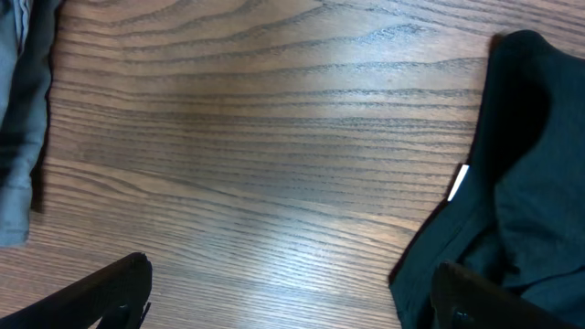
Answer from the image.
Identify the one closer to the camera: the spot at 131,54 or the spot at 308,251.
The spot at 131,54
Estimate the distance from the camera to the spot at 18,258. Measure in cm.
22.0 centimeters
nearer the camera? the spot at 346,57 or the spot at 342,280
The spot at 346,57
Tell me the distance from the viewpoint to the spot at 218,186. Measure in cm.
19.9 centimeters
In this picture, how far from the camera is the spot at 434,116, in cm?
18.1 centimeters
